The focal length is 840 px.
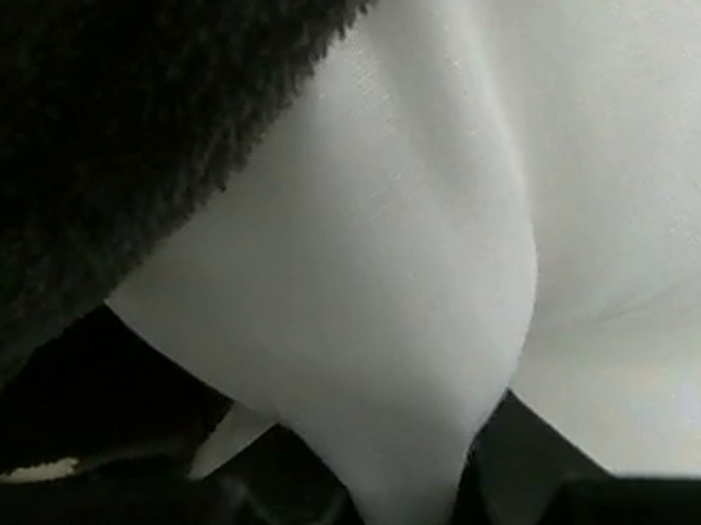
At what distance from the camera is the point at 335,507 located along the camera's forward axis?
0.242ft

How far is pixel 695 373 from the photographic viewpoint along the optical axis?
0.175m

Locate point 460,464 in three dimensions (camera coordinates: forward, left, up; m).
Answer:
(0.086, -0.011, -0.021)

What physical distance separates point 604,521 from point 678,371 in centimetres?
15.4

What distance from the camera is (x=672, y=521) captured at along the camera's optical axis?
32mm

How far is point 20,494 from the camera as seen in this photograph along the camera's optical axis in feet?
0.120

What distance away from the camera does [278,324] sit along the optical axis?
0.338ft

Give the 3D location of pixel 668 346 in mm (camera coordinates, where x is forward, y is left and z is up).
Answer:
(172, -67, -18)

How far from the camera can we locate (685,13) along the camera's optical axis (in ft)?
0.449

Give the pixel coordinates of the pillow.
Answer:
(405, 272)

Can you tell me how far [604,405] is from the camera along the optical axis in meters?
0.177

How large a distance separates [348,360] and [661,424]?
106mm

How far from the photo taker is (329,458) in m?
0.087

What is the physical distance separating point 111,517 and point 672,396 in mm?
163
